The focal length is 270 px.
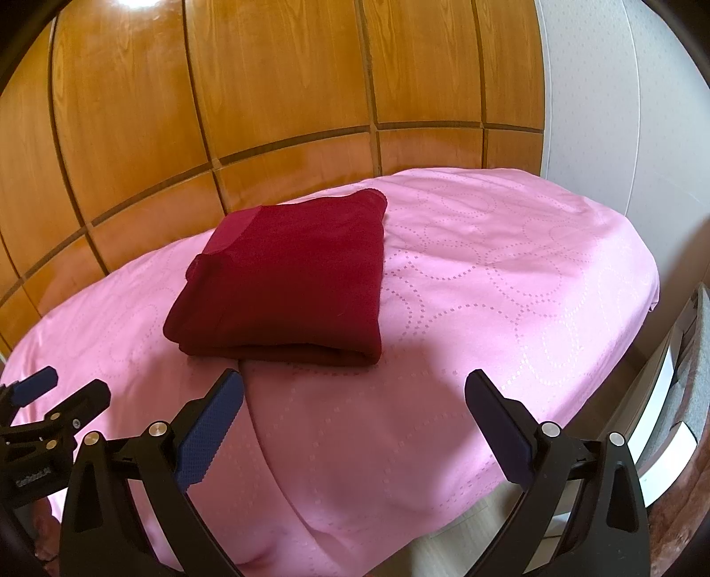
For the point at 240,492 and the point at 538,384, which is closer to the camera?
the point at 240,492

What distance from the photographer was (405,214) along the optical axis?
0.449 metres

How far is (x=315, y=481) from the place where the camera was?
0.162m

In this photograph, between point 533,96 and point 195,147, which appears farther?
point 533,96

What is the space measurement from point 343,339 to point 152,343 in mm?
264

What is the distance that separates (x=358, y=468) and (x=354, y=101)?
666 millimetres

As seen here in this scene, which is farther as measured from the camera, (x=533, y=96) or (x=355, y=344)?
(x=533, y=96)

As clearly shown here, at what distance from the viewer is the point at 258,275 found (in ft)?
0.928

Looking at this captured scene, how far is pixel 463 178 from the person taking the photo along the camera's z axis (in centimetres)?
57.9

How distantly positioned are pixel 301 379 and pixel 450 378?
5.06 inches

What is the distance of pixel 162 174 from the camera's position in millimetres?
463

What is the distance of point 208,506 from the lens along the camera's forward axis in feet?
0.457

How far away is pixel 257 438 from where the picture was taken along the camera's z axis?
7.38 inches

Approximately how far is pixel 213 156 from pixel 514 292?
2.020 feet

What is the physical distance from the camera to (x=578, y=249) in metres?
0.329

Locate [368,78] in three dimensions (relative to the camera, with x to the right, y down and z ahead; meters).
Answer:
(0.032, -0.500, 0.485)

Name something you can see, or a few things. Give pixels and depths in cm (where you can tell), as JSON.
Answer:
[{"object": "grey cushion", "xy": [697, 377]}, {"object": "pink cover", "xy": [488, 289], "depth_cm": 28.3}, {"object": "white wall", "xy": [621, 111]}]

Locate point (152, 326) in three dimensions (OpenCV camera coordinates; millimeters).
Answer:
(-287, 44, 310)
